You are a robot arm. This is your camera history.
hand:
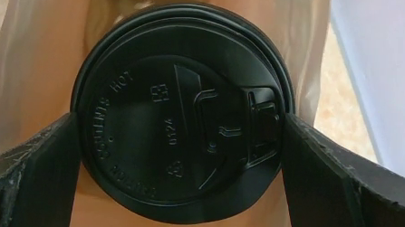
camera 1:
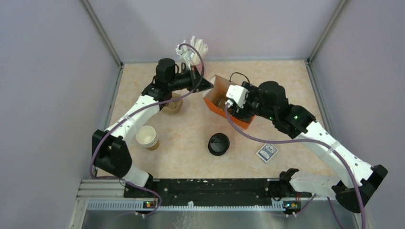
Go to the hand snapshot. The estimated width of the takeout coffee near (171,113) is eight centimetres.
